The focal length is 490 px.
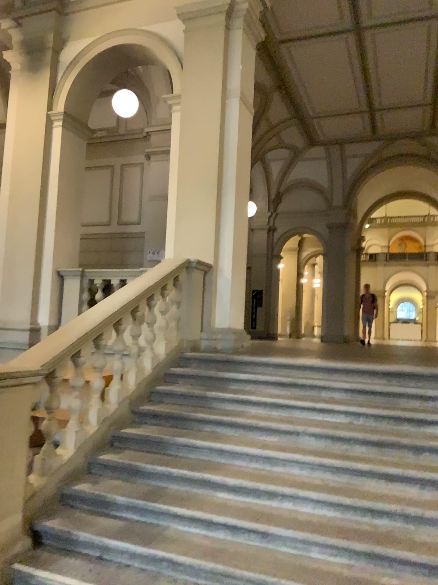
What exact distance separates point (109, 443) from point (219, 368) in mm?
1441

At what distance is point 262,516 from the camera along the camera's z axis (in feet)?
10.2

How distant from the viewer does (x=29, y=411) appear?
307cm

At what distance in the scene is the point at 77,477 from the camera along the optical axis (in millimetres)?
3588

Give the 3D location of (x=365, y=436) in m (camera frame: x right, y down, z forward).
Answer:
(1.11, 1.11, 3.73)

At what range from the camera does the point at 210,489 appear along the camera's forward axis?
3385 mm

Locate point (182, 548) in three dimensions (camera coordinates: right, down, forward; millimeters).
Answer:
(-222, 1525, 2898)

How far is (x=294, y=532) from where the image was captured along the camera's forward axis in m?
2.97

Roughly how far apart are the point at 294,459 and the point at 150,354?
1826mm

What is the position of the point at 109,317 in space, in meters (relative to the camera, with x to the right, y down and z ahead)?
(-0.91, 0.22, 4.05)

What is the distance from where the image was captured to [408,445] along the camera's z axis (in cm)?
357

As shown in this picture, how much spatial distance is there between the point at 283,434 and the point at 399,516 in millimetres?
1100

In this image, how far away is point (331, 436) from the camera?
3.79 meters

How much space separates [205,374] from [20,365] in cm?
221

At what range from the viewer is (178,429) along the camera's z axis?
158 inches

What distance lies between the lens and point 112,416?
163 inches

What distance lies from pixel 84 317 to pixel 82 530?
153cm

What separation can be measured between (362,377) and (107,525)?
8.39 feet
